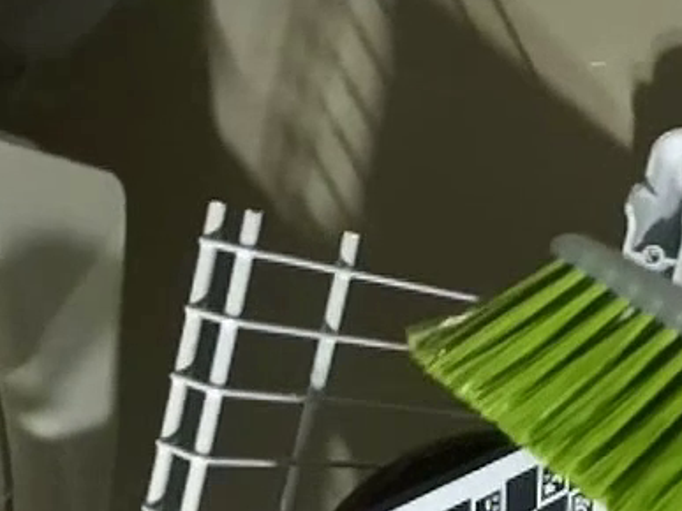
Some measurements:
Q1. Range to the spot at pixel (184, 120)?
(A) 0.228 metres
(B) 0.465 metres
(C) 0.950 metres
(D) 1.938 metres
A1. C

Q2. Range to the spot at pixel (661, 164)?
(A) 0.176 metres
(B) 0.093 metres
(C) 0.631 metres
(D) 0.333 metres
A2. C

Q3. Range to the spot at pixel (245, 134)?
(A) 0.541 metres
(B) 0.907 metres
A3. B

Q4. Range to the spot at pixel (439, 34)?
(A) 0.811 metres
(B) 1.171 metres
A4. A

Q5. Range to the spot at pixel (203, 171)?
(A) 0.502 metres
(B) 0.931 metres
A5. B

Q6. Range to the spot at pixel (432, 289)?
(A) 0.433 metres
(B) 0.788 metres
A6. B

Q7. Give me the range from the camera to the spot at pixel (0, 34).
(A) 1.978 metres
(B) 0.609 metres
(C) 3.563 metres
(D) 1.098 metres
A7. D

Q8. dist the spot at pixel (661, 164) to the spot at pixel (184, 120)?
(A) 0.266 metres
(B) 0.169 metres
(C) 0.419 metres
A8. C

